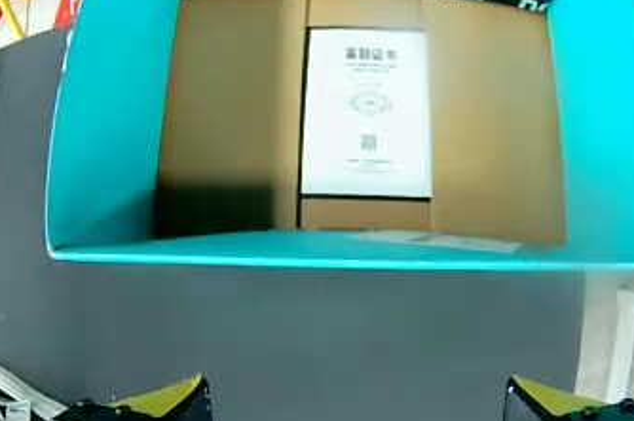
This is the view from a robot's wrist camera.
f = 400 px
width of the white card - 0.11 metres
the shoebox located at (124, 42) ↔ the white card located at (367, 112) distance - 0.22 metres
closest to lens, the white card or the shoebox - the shoebox
